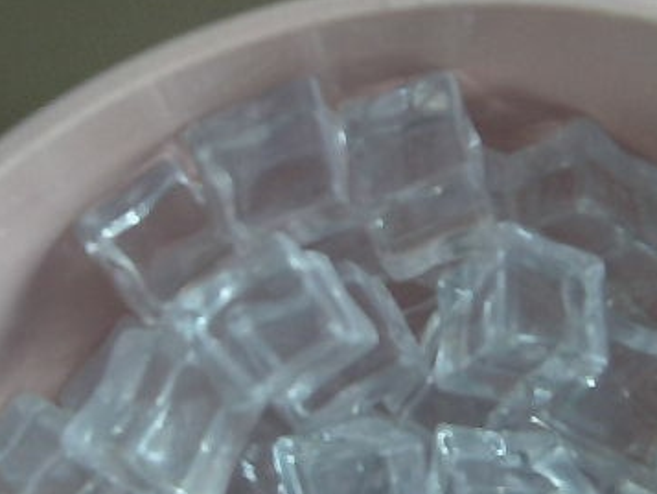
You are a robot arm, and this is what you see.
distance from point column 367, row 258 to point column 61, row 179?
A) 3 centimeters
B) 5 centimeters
B)
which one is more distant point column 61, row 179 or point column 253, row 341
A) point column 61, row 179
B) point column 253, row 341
B)
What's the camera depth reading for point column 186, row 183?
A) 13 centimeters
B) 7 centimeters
A)
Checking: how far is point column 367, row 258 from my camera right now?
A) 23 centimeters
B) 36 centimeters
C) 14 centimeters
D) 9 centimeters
C)
